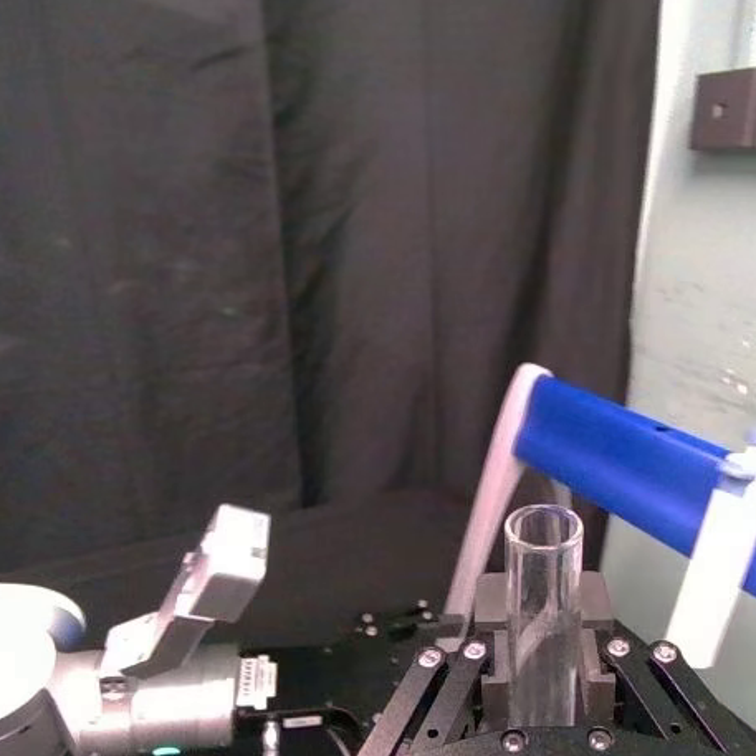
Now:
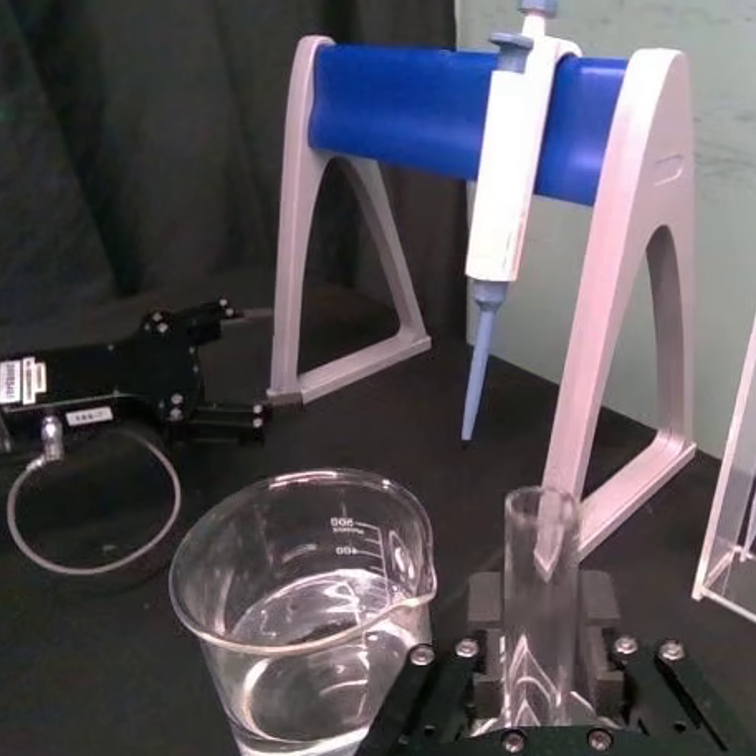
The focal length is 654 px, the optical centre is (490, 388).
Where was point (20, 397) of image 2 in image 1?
[254, 700]
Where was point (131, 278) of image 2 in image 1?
[315, 487]
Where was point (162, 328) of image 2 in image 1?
[371, 631]
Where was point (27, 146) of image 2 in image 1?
[263, 385]
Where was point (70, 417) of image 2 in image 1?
[287, 722]
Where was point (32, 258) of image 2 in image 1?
[241, 472]
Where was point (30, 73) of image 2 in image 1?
[281, 331]
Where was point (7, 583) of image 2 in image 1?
out of view
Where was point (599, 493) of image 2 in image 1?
out of view
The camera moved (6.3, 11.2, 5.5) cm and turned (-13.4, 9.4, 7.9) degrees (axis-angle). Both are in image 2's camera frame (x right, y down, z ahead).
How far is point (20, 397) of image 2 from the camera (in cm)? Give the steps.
Same point in image 1: (254, 700)
Lens distortion: small
Without the rotation = (254, 700) rotated by (13.4, -9.4, -7.9) degrees = (187, 578)
Shift in y = 578 - 397 = 181 px
Pixels from centre = 578 - 388 = 190 px
Depth = (focal length × move down - pixels from centre × move ahead) / shift = (654 × 11.2 - 190 × 5.5) / 181 = (7324.8 - 1045) / 181 = 6279.8 / 181 = 34.7 cm
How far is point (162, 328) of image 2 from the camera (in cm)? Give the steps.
Same point in image 1: (371, 631)
Lens distortion: small
Without the rotation = (371, 631) rotated by (13.4, -9.4, -7.9) degrees = (291, 495)
Shift in y = 495 - 328 = 167 px
Pixels from centre = 495 - 388 = 107 px
Depth = (focal length × move down - pixels from centre × move ahead) / shift = (654 × 11.2 - 107 × 5.5) / 167 = (7324.8 - 588.5) / 167 = 6736.3 / 167 = 40.3 cm
